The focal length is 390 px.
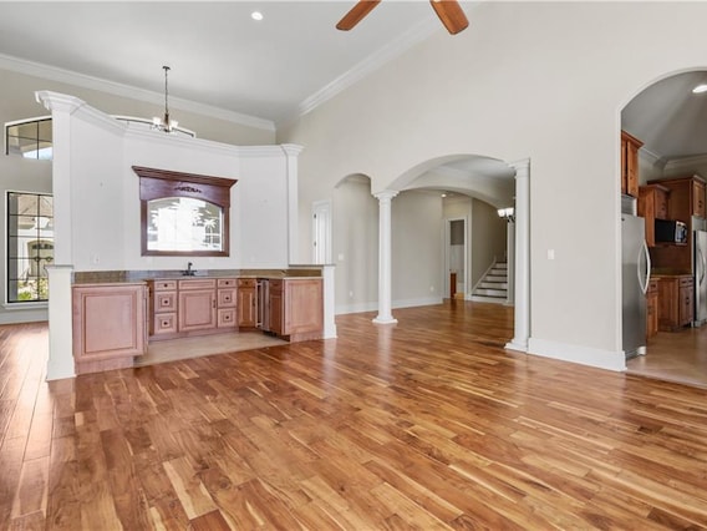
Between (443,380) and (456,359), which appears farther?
(456,359)

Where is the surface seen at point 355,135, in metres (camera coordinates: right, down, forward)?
(0.05, -2.30, 6.84)

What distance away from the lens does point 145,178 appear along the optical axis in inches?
224

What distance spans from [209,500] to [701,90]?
6226 mm

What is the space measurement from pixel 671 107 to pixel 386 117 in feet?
12.6

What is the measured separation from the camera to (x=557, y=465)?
195 centimetres

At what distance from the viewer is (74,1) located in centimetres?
507

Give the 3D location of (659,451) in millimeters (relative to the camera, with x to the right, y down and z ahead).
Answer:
(1689, 1028, 2062)

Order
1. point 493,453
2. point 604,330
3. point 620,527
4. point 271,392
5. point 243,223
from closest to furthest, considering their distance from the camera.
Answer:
1. point 620,527
2. point 493,453
3. point 271,392
4. point 604,330
5. point 243,223

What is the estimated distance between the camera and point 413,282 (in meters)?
9.18

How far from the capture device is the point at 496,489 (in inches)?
69.2

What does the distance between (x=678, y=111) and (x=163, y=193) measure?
7.22m

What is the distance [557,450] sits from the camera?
6.90 ft

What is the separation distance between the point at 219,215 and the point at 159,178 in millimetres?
976

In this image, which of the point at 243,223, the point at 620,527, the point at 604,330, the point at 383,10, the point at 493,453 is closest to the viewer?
the point at 620,527

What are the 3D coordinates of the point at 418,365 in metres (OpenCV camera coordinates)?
(0.67, 1.01, 3.86)

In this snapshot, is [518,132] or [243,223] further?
[243,223]

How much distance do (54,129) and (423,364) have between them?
4.56m

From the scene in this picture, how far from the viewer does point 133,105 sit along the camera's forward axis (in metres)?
7.73

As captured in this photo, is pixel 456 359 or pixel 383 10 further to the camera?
pixel 383 10

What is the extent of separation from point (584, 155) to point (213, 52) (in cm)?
559

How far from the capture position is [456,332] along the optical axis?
567 centimetres

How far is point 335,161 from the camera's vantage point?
7.32 metres
